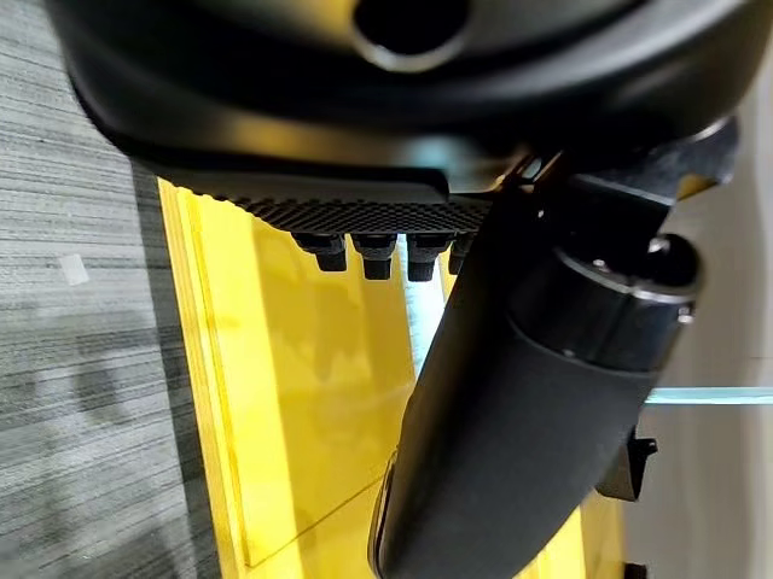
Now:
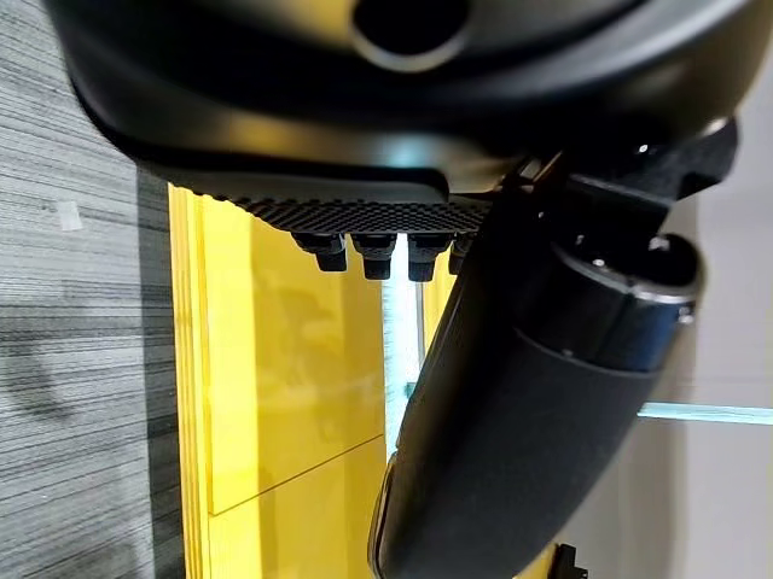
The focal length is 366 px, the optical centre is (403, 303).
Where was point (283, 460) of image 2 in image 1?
[320, 496]
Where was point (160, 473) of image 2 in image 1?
[200, 515]
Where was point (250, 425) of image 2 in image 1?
[281, 465]
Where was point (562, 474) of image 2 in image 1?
on the gripper
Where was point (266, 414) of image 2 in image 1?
[296, 451]
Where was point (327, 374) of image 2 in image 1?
[357, 398]
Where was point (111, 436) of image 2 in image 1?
[146, 485]
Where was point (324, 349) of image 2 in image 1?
[350, 372]
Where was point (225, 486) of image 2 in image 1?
[262, 534]
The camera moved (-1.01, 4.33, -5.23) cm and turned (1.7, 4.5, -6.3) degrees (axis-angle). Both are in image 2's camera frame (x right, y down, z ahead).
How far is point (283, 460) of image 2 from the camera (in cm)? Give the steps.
In image 1: (320, 496)
Lens distortion: small
Corrected for the turn = (320, 496) rotated by (-1.7, -4.5, 6.3) degrees = (265, 503)
Shift in y = 503 - 460 = 43 px
Pixels from centre = 503 - 303 = 200 px
Depth = (focal length * move down - pixels from centre * move ahead) / shift = (366 * 4.33 - 200 * (-5.23)) / 43 = (1584.78 - (-1046)) / 43 = 2630.78 / 43 = 61.2 cm
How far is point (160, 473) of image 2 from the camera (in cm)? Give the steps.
In image 1: (200, 515)
Lens distortion: small
Corrected for the turn = (200, 515) rotated by (-1.7, -4.5, 6.3) degrees = (132, 514)
Shift in y = 514 - 473 = 41 px
Pixels from centre = 514 - 303 = 211 px
Depth = (focal length * move down - pixels from centre * move ahead) / shift = (366 * 4.33 - 211 * (-5.23)) / 41 = (1584.78 - (-1103.53)) / 41 = 2688.31 / 41 = 65.6 cm
